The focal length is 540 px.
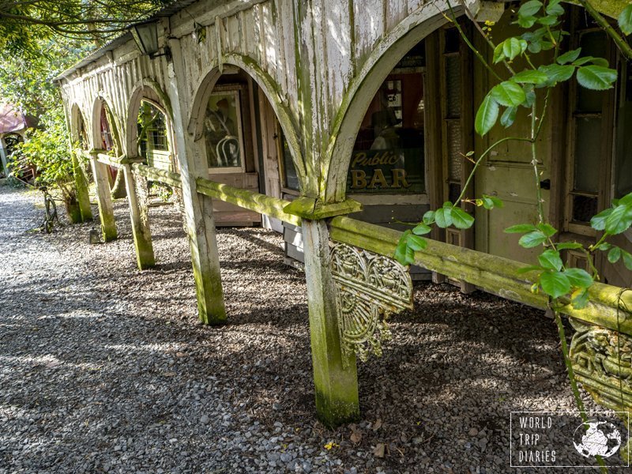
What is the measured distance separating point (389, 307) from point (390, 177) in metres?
3.49

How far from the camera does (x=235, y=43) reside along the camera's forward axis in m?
4.13

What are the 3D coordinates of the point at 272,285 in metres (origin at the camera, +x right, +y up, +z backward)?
(-0.55, -0.62, -6.98)

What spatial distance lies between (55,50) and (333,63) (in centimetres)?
1498

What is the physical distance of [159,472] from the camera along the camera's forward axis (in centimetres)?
346

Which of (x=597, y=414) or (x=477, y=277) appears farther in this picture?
(x=597, y=414)

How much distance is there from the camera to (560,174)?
187 inches

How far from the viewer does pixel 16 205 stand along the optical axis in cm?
1588

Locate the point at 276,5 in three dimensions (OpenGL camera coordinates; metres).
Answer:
(-0.25, 1.50, -3.54)

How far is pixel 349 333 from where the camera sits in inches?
140

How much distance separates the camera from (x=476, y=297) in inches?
230

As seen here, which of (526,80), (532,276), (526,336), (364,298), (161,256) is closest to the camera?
(526,80)

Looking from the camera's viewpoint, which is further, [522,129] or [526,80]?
[522,129]

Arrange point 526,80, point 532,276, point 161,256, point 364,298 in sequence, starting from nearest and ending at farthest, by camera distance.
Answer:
1. point 526,80
2. point 532,276
3. point 364,298
4. point 161,256

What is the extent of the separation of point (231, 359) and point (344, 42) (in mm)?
3100

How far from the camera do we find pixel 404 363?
4543mm

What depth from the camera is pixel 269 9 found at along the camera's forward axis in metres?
3.63

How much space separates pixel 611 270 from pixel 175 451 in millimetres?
3657

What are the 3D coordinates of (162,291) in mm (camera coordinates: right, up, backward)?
(-2009, -718, -7125)

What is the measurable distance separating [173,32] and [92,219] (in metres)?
8.20

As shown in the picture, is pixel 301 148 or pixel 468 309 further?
pixel 468 309

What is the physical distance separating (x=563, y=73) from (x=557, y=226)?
3520 mm

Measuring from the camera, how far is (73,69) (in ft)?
31.5
